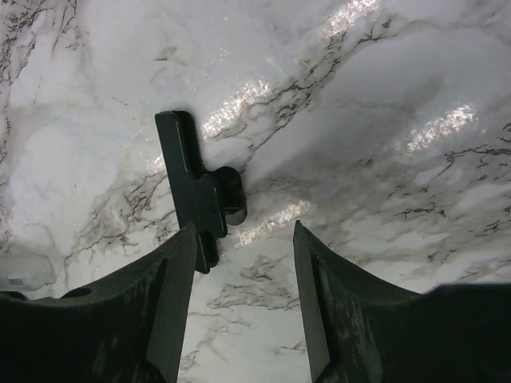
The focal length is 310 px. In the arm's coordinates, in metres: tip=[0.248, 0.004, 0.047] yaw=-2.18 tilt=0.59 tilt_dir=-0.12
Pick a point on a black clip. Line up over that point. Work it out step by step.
Black clip: pixel (210, 201)
Spot straight below the gripper: (265, 206)
Offset right in the image ≈ -0.025 m
Offset up in the image ≈ 0.007 m
Image right, in the arm's axes = (cos(yaw), sin(yaw)) = (cos(-2.18), sin(-2.18)) = (-0.572, -0.820)
Image up, in the arm's axes = (-sin(yaw), cos(yaw)) = (0.820, -0.572)
Move = offset right × image right + offset up × image up = -0.025 × (-0.572, -0.820) + 0.007 × (0.820, -0.572) = (0.020, 0.016) m
Target = tip + move = (0.248, 0.004) + (0.020, 0.016) = (0.268, 0.020) m
Distance to move = √(0.020² + 0.016²) = 0.026 m
Lined up to begin with (within 0.02 m)? 0.026 ≥ 0.02, so no
